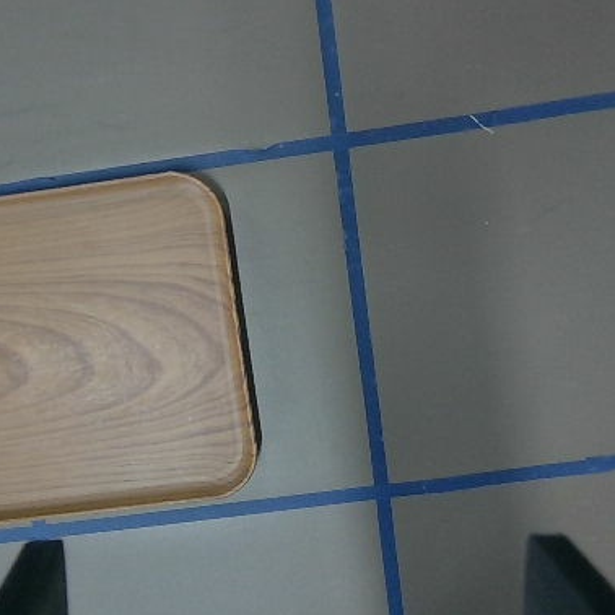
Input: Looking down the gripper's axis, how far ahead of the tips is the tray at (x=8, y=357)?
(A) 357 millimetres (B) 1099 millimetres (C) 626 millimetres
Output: A
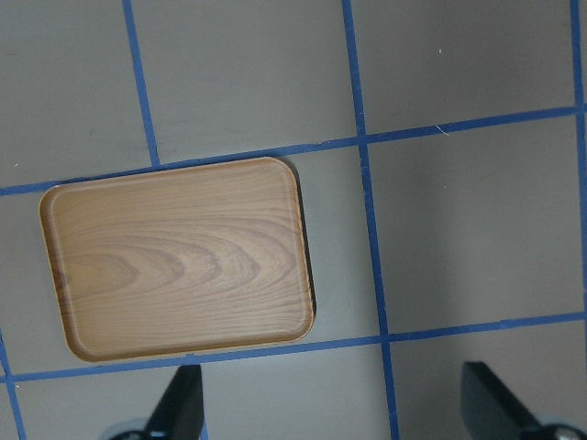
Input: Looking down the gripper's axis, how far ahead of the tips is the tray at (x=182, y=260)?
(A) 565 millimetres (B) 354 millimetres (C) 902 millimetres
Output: B
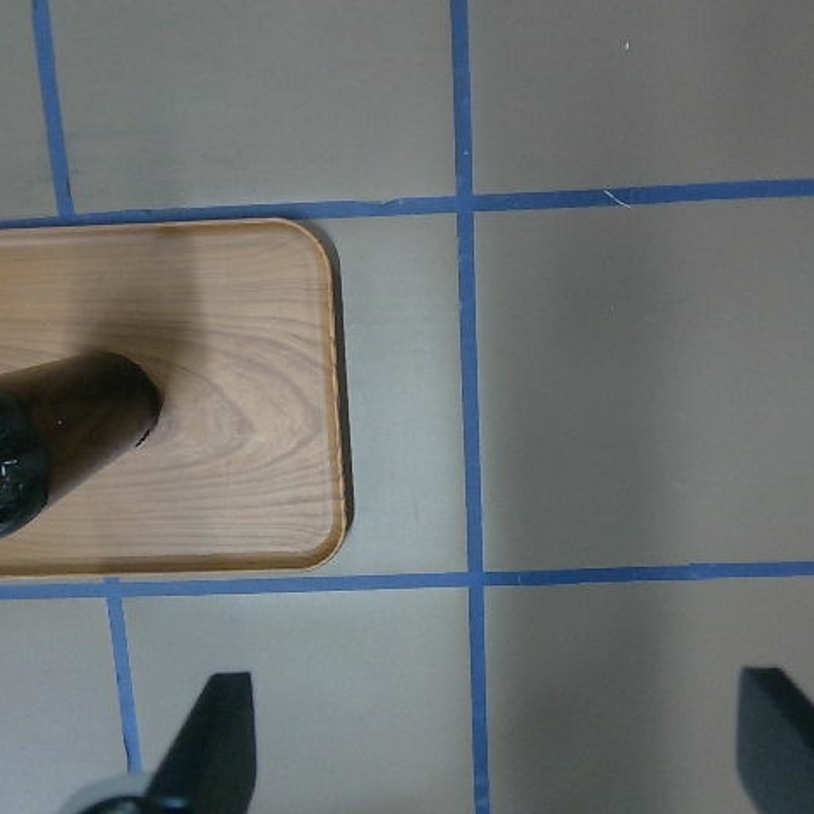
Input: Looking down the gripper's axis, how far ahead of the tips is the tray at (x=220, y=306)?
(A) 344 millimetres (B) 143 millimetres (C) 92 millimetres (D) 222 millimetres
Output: A
